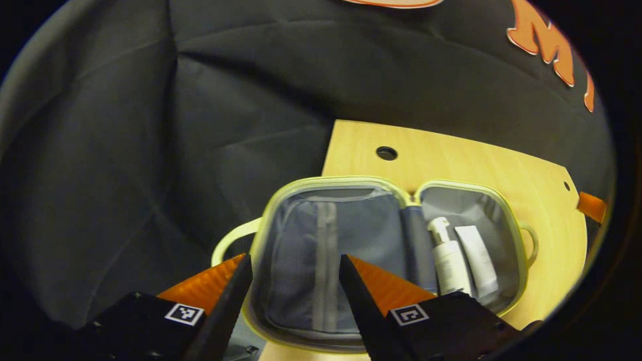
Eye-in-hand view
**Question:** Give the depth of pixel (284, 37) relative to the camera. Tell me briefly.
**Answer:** The estimated depth of pixel (284, 37) from the camera is 36.7 cm.

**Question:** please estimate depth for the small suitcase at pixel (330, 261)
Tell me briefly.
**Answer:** The distance between the lens and the small suitcase at pixel (330, 261) is 29.5 cm.

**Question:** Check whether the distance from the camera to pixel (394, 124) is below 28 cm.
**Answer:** no

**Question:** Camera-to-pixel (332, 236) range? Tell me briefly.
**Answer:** Seen from the camera, pixel (332, 236) lies at a depth of 32.6 cm.

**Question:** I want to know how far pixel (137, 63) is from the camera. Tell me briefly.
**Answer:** Relative to the camera, pixel (137, 63) sits at a depth of 28.0 cm.

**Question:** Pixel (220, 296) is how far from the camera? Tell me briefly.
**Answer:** The depth of pixel (220, 296) is 8.0 cm.

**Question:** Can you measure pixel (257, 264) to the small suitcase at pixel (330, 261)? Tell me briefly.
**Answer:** The estimated distance from the small suitcase at pixel (330, 261) to pixel (257, 264) is 10.7 cm.

